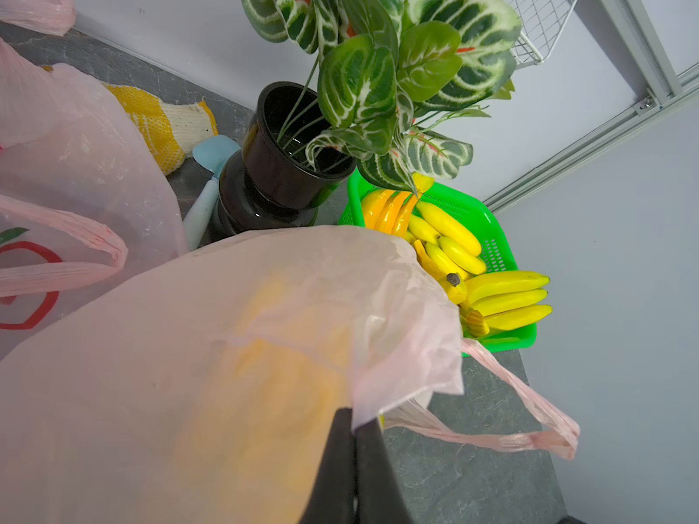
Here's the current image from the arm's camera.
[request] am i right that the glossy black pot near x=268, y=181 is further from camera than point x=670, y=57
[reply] nope
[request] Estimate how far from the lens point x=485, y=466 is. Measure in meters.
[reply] 0.464 meters or so.
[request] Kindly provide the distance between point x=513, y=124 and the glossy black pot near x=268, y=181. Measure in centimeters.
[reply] 56.8 centimeters or so.
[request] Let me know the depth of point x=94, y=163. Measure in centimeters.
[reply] About 24.7 centimeters.
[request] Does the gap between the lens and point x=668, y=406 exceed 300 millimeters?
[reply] yep
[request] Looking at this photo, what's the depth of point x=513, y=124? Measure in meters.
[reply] Estimated at 0.594 meters.
